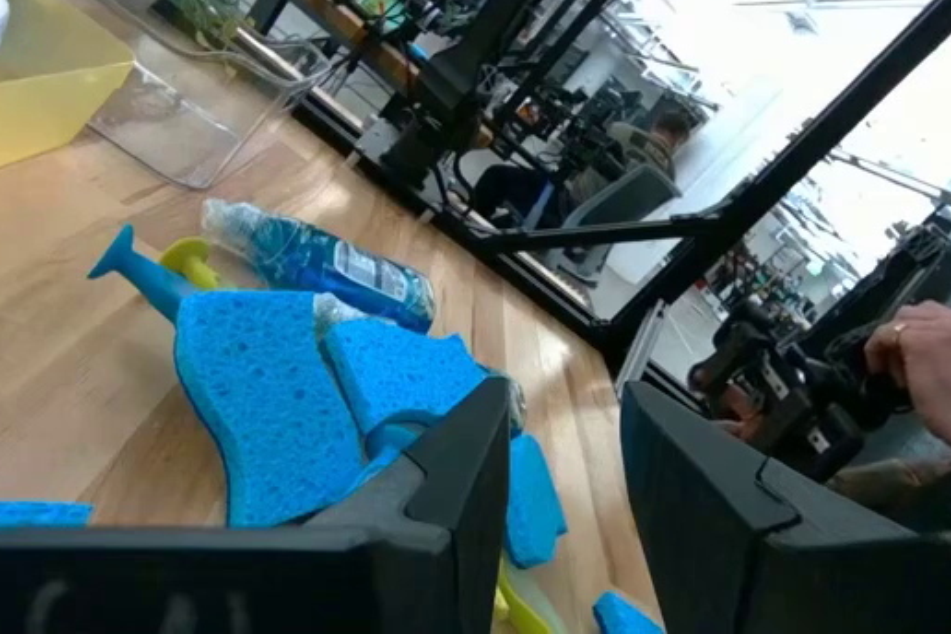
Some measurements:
Should someone who says the blue sponge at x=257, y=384 appears left of the gripper in the wrist camera view be corrected?
A. yes
B. no
Answer: B
Pushing it toward the image centre, which direction does the blue sponge go: right or left?
A. right
B. left
Answer: A
Would you be wrong to say the yellow bin at x=15, y=98 is in neither the centre nor the left of the picture?
A. no
B. yes
Answer: B
